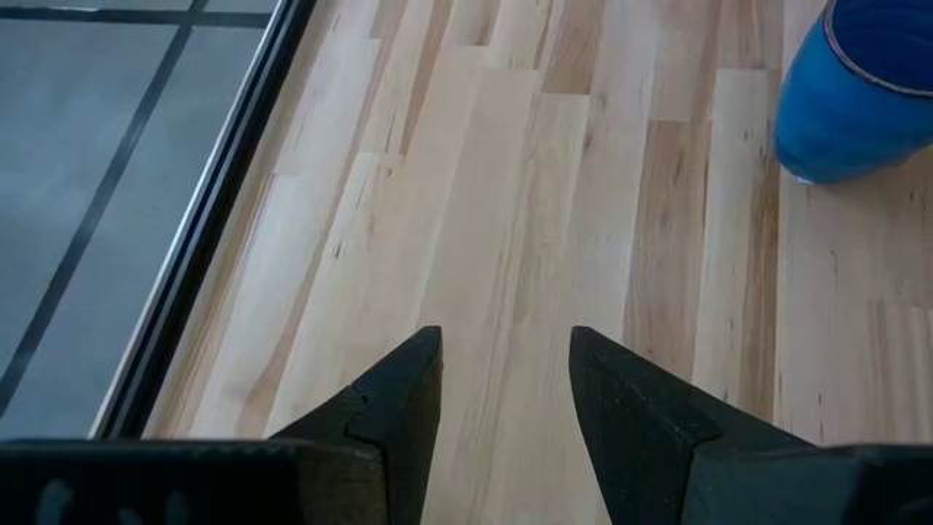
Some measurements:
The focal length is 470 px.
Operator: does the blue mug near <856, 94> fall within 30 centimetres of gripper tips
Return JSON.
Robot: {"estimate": true}
